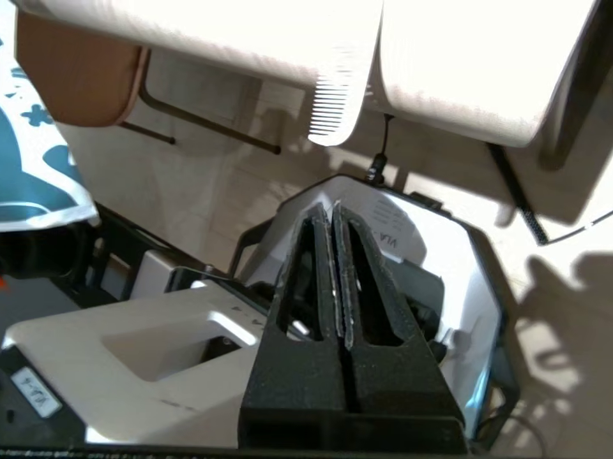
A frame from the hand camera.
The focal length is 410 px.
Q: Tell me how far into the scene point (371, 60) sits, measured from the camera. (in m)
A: 0.192
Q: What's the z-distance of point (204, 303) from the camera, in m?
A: 0.452
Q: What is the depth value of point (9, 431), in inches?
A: 9.5
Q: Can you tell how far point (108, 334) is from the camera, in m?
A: 0.326
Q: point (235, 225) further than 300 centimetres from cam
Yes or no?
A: No
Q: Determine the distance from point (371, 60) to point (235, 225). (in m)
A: 1.078
